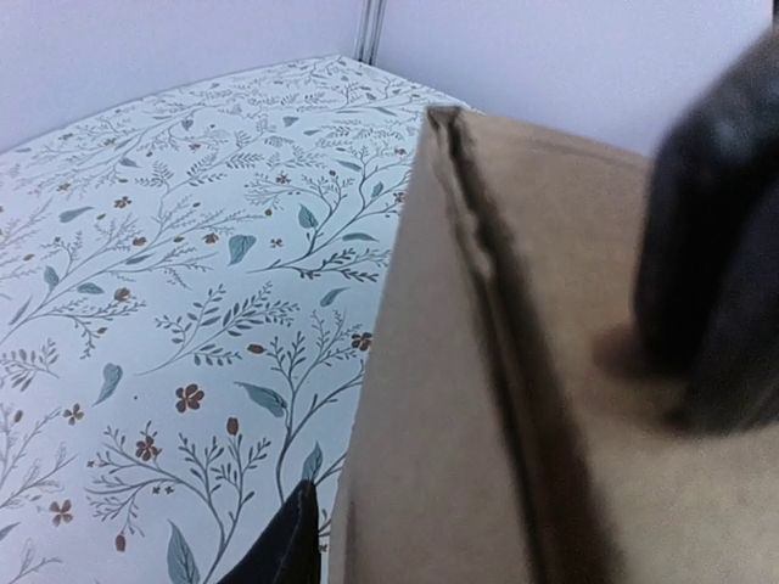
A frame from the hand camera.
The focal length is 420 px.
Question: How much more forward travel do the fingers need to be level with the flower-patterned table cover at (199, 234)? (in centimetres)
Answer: about 21.2cm

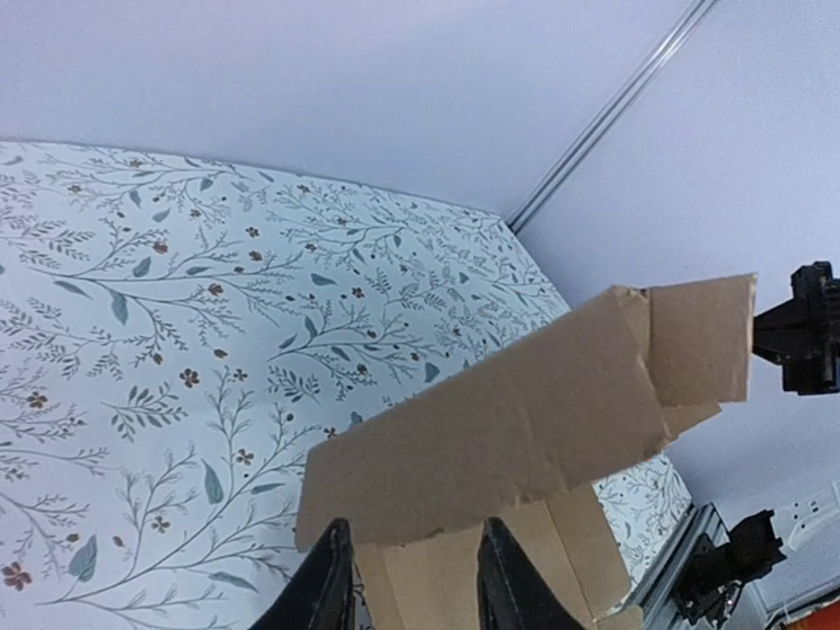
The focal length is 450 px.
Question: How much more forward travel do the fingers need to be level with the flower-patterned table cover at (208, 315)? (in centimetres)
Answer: about 28.0cm

